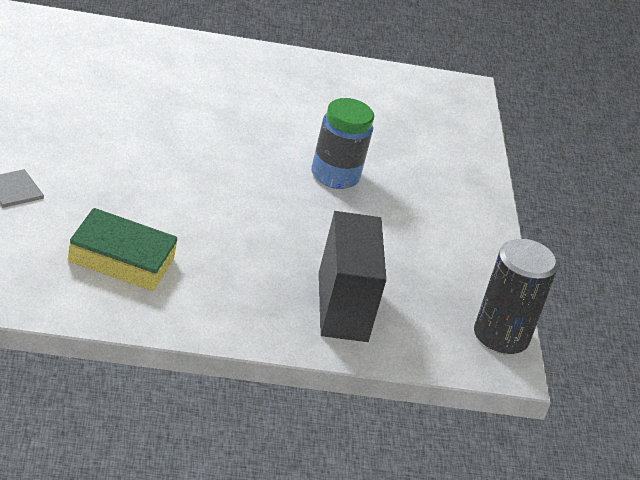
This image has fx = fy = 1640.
> What's the depth of the jar @ <343, 143> in this frame?
[1] 1.15 m [2] 0.67 m [3] 1.98 m [4] 3.40 m
[3]
> Calculate the distance from the box @ <351, 276> to the spot at pixel <565, 447>.
[1] 2.39 m [2] 1.34 m
[2]
> Give me the direct distance from the jar @ <343, 143> to the sponge @ <122, 249>.
[1] 0.81 m [2] 1.27 m [3] 0.51 m [4] 0.33 m
[4]
> Tell me how far into the scene the spot at pixel <565, 447> sits, measured from the camera.
[1] 1.93 m [2] 2.98 m [3] 7.12 m [4] 4.61 m
[2]
